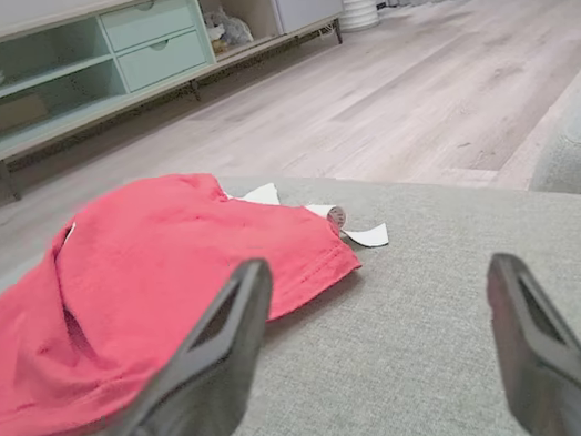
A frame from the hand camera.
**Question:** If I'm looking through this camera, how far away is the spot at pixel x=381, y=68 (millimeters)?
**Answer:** The spot at pixel x=381, y=68 sits about 2338 millimeters away.

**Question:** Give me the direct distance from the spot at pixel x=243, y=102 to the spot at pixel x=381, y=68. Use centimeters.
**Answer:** Estimated: 60.6 centimeters.

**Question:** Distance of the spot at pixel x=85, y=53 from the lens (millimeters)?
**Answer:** That's 2158 millimeters.

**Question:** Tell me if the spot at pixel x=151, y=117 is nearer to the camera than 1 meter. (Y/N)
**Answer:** N

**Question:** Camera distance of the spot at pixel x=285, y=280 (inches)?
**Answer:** It's 11.9 inches away.

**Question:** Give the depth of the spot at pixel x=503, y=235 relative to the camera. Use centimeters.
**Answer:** The spot at pixel x=503, y=235 sits about 31.3 centimeters away.

